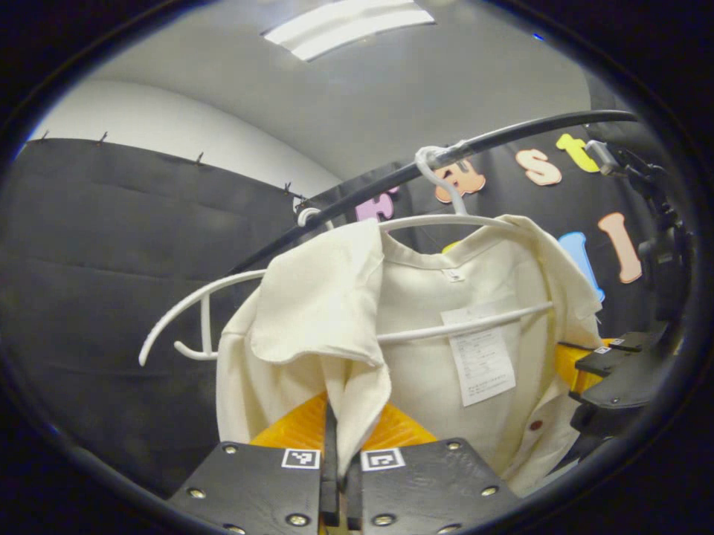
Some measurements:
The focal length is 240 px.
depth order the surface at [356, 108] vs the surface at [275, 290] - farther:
surface at [356, 108]
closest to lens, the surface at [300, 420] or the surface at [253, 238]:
surface at [300, 420]
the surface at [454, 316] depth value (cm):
20.1
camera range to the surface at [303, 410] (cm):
11.2
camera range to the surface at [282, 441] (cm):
7.7
